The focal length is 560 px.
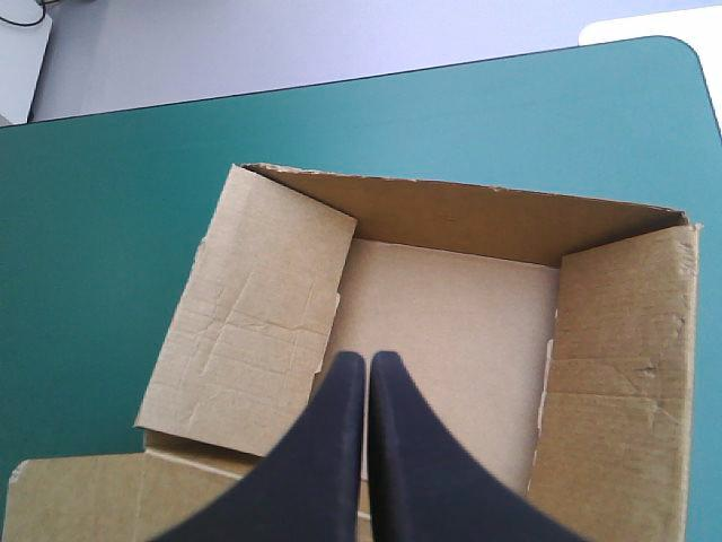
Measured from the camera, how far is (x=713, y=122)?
0.45 metres

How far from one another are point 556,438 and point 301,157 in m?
0.31

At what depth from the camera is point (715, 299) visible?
0.39 metres

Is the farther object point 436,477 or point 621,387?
point 621,387

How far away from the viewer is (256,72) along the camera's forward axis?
2.678 ft

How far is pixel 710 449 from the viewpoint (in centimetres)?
35.7

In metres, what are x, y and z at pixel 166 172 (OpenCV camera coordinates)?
(-0.187, -0.070, 0.541)

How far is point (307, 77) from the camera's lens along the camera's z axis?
0.79 m

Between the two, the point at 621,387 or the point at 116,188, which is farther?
the point at 116,188

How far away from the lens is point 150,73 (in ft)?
2.85

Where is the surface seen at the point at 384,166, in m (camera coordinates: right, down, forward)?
(0.022, -0.069, 0.492)

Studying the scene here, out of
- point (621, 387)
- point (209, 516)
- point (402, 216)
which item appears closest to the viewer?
point (209, 516)

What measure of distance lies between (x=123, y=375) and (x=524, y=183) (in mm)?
366

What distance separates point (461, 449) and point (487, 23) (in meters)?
0.75

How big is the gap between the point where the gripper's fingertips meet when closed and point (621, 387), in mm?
252

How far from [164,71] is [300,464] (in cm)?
89.0

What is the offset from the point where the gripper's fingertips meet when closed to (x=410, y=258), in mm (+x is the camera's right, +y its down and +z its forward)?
(40, -21, 329)

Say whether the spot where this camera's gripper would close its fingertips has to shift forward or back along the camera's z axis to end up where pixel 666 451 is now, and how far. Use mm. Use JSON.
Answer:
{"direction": "forward", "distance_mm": 158}

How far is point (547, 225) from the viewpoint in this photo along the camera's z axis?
368 millimetres

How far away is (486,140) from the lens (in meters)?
0.48

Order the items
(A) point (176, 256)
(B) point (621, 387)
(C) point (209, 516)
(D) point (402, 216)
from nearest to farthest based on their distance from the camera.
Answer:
(C) point (209, 516) → (B) point (621, 387) → (D) point (402, 216) → (A) point (176, 256)

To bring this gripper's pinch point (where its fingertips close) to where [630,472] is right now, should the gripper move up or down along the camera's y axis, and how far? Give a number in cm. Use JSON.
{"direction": "down", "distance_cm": 8.7}

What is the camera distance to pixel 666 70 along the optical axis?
47.3cm

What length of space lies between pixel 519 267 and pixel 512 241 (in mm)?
36

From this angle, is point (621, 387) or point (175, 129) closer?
point (621, 387)

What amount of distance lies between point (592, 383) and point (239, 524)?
326mm

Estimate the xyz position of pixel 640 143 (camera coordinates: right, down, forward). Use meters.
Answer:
(0.225, -0.081, 0.452)
